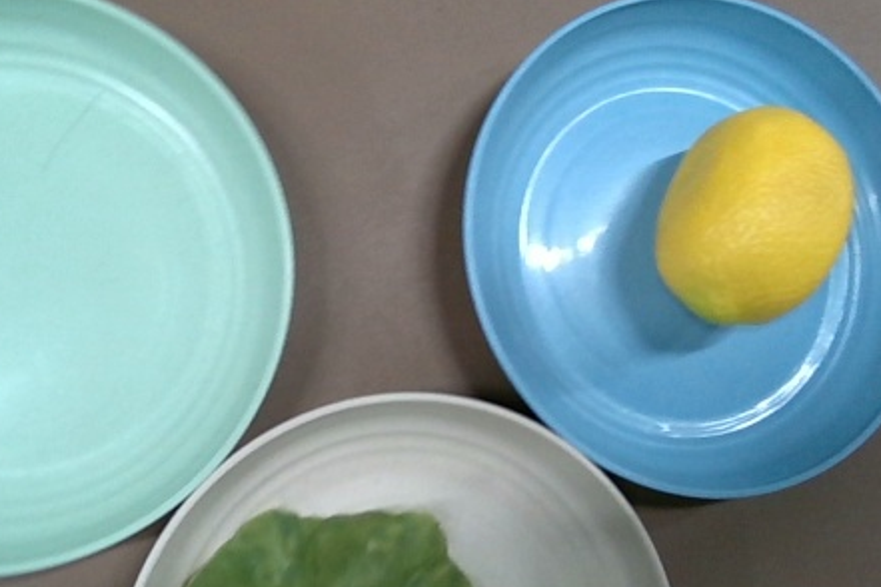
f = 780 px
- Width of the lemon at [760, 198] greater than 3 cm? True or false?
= true
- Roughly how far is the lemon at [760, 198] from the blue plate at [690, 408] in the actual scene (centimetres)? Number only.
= 8.8
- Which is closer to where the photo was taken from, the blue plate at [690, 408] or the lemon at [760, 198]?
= lemon
